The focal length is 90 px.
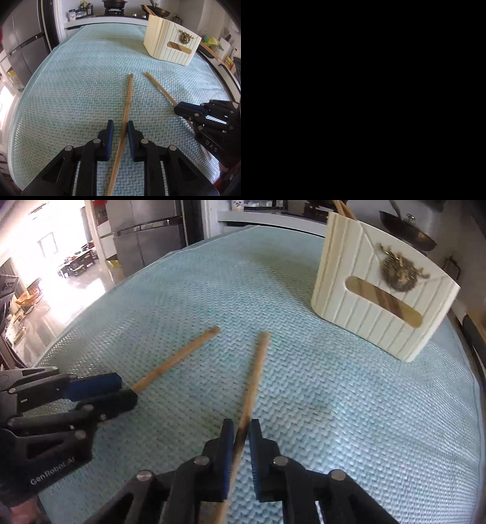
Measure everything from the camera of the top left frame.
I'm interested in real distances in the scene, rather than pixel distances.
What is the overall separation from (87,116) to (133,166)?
0.314 feet

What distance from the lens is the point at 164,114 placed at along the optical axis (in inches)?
5.57

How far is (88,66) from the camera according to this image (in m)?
0.20

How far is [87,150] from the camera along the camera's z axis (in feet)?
0.21

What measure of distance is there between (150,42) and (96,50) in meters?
0.17

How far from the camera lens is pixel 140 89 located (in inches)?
6.67

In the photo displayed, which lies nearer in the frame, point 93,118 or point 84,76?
point 93,118

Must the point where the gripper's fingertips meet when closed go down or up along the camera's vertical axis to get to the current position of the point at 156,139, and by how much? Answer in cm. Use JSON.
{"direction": "down", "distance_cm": 2.2}

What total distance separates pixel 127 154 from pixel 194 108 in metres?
0.12

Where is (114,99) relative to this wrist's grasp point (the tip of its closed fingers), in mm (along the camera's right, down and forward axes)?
(-9, -36, 23)

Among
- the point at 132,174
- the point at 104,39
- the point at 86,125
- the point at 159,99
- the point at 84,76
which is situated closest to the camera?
the point at 132,174

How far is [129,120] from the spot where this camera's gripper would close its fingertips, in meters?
0.01

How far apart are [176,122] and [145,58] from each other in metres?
0.19

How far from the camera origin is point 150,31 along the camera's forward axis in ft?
0.71

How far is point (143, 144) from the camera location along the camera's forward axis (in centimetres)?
7.3

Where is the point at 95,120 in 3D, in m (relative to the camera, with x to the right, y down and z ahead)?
(-0.036, 0.029, 0.131)

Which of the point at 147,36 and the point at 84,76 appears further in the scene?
the point at 147,36

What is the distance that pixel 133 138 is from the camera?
8.6cm

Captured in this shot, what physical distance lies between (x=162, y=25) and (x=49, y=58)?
0.36m

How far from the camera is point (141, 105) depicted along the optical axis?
5.87 inches

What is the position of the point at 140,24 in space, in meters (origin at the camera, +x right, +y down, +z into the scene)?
(0.158, -0.574, 0.522)

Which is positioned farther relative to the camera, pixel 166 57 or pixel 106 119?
pixel 166 57

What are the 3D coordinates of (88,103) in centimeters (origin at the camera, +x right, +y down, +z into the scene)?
(-5.0, 0.5, 14.6)

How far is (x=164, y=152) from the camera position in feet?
0.22

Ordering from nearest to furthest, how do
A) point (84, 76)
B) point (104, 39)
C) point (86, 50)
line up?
1. point (84, 76)
2. point (86, 50)
3. point (104, 39)

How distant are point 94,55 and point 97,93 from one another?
0.450 feet

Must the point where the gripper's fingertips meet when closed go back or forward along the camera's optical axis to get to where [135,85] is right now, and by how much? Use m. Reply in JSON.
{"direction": "forward", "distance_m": 0.042}
